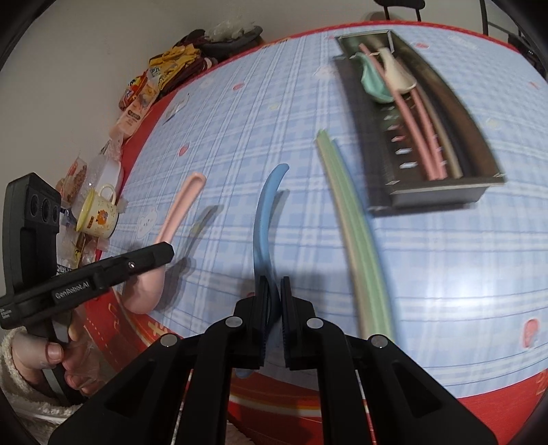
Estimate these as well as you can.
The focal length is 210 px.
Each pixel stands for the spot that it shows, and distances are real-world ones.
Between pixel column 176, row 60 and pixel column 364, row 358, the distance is 44 inches.
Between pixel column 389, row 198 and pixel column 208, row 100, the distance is 16 inches.
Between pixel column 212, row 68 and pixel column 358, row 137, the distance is 22 inches.
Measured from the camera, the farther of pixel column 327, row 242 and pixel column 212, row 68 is pixel column 212, row 68.
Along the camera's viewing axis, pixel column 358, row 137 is 7 inches out.
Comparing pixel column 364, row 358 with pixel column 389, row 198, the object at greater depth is pixel column 389, row 198.
